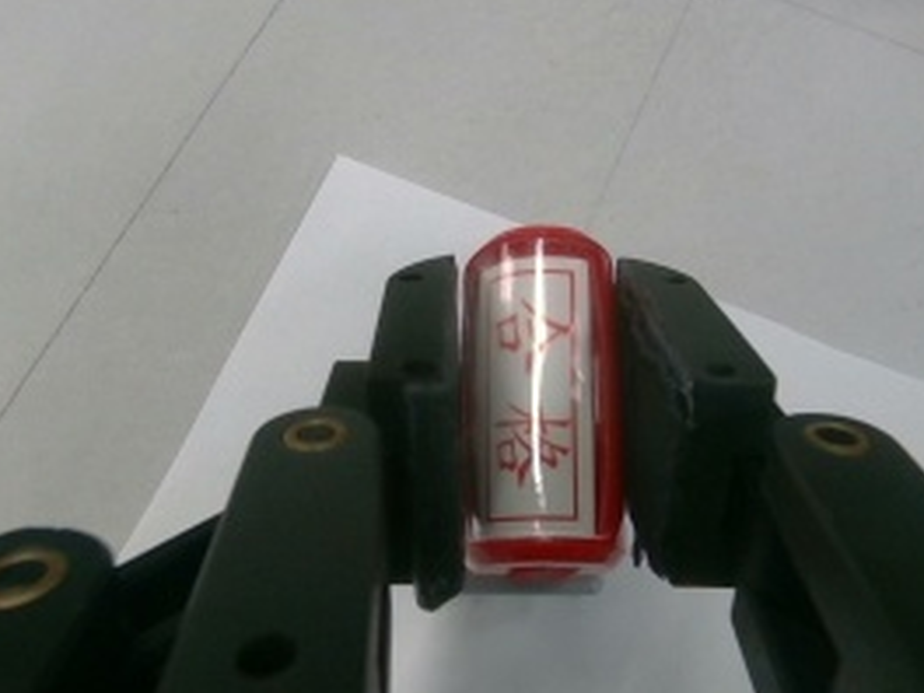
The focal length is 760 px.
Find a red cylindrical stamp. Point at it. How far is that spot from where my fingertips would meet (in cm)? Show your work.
Where the fingertips would meet: at (516, 362), depth ≈ 10.8 cm
Red cylindrical stamp: at (537, 404), depth ≈ 10.1 cm
Forward = object depth − fingertip depth = 10.1 − 10.8 = -0.7 cm
Right of the fingertips ≈ 0.2 cm
Down from the fingertips ≈ 0.6 cm
Straight-line distance = √(forward² + right² + down²) = √((-0.7)² + 0.2² + 0.6²) = 0.9 cm
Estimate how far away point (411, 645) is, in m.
0.140
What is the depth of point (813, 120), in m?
0.182
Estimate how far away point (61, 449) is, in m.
0.149
